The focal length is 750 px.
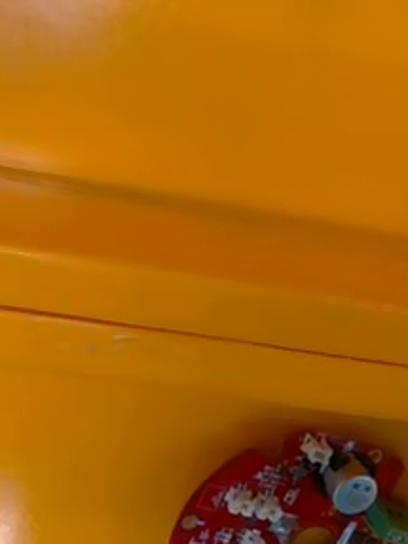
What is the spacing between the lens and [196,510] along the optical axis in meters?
0.26

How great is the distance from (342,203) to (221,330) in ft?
0.26

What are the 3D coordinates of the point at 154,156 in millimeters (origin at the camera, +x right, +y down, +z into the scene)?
(-15, -36, 234)

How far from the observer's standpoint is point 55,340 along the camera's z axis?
183 mm

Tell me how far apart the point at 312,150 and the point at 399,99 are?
0.03 m

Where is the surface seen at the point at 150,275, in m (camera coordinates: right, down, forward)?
(-0.013, 0.001, 0.180)

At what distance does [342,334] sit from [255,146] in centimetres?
7.6

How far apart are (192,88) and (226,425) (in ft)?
0.38

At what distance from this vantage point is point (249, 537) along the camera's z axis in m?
0.26

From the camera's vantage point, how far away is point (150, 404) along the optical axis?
0.26m

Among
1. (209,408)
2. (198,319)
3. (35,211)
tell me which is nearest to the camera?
(198,319)

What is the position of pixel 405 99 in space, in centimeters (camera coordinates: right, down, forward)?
(6.4, -5.5, 23.5)

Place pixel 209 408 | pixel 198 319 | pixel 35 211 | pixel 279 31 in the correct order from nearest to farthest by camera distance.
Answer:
pixel 198 319 → pixel 35 211 → pixel 279 31 → pixel 209 408

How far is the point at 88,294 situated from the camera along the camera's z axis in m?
0.18

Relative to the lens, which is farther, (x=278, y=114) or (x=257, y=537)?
(x=257, y=537)

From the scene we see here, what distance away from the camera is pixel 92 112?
0.750ft

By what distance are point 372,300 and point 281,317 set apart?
0.079ft

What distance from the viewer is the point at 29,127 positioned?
0.23 m

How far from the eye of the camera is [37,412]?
0.26 m

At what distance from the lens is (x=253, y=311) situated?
184mm

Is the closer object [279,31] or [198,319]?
[198,319]

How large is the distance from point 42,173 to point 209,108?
55mm
